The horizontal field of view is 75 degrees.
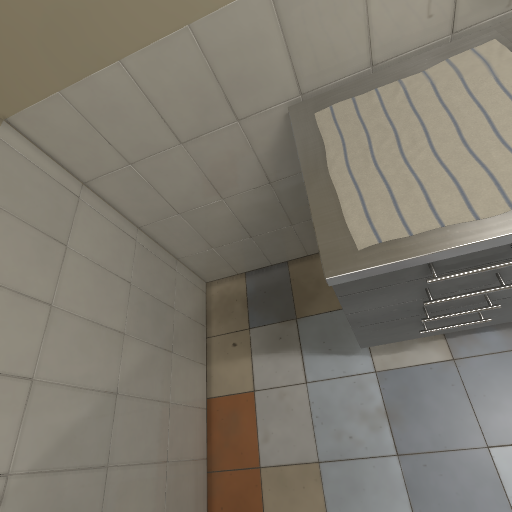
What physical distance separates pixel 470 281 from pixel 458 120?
0.388m

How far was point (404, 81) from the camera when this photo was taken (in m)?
0.853

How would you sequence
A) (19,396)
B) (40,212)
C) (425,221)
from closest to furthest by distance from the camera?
(425,221) < (19,396) < (40,212)

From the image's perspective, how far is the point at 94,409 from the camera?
0.989 m

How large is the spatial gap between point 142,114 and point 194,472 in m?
1.371

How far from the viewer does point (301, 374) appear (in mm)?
1489

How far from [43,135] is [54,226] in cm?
27.9

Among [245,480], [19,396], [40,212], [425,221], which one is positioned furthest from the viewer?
[245,480]

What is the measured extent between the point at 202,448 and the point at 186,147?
1.265m

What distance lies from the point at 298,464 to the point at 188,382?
571mm

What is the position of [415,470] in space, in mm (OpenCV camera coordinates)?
(574, 772, 1188)

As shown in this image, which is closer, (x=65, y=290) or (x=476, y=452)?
(x=65, y=290)

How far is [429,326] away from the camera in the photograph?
112.6 cm

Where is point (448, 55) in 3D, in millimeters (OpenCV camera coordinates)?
(491, -511, 841)

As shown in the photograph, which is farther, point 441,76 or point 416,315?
point 416,315

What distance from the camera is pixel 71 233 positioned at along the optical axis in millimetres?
1082

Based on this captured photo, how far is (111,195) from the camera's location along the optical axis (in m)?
1.253

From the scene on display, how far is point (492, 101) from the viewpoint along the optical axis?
0.729m

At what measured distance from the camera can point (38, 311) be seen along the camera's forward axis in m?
0.902

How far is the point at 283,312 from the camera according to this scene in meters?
1.661

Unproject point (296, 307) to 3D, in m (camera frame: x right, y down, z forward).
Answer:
(0.202, 0.257, 1.647)

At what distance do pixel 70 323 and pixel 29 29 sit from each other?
2.504ft

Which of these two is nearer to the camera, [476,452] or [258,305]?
[476,452]
